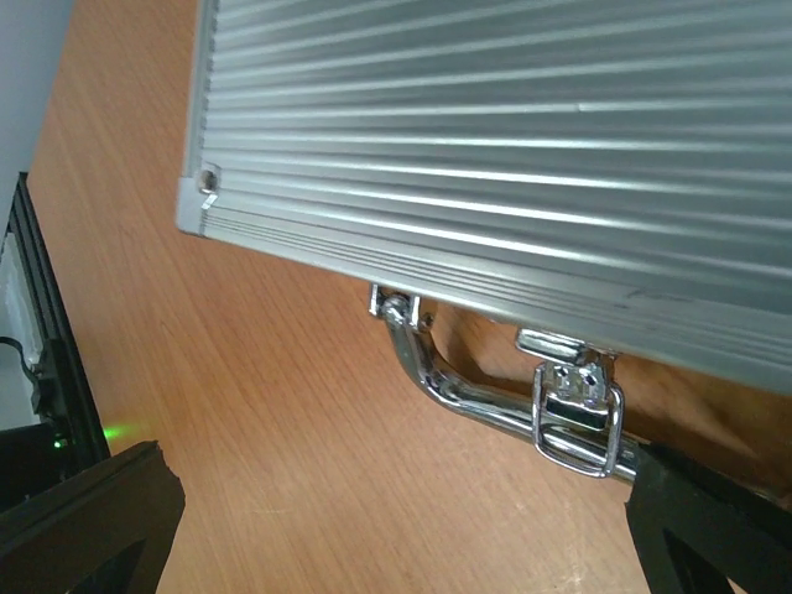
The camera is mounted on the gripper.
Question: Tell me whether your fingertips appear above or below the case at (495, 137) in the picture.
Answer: Below

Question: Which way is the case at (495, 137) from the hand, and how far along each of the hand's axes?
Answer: 14 millimetres right, 61 millimetres up, 7 millimetres forward

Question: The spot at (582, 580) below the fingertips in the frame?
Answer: Yes

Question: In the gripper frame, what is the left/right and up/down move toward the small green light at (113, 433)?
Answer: 199 millimetres left, 156 millimetres down

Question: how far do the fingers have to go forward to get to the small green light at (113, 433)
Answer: About 181 millimetres

